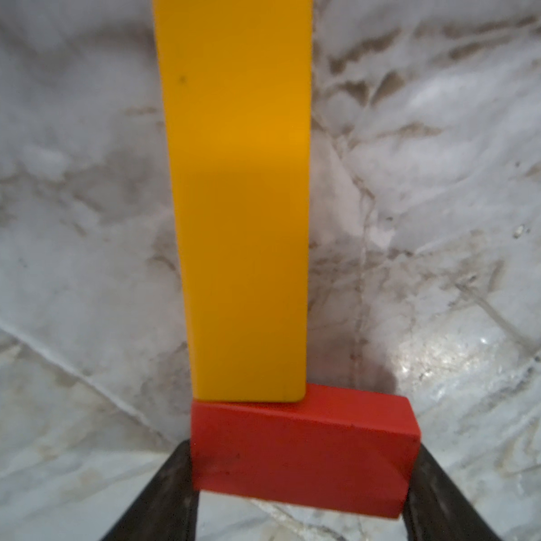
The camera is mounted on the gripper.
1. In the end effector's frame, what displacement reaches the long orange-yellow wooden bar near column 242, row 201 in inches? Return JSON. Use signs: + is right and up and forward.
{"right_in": -0.5, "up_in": 2.9, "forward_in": 0.2}
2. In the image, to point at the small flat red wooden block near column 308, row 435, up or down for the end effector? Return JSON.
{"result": "up"}
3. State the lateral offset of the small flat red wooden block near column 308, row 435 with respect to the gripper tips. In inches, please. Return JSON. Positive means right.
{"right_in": 0.1}
